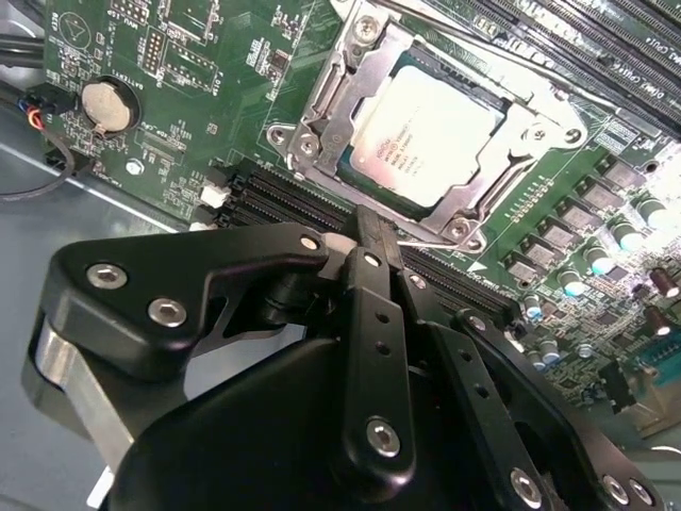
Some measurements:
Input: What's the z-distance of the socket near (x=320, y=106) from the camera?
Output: Around 15.4 centimetres.
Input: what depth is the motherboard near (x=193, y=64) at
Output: Around 15.9 centimetres.
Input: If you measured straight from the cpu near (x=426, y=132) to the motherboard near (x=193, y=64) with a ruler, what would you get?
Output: Around 9.2 centimetres.
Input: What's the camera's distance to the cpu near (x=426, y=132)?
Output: Around 15.3 centimetres.
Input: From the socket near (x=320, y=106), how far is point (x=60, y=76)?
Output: Around 11.1 centimetres.
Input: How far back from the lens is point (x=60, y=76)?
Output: Around 17.1 centimetres.
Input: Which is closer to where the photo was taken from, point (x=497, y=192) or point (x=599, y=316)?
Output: Point (x=497, y=192).
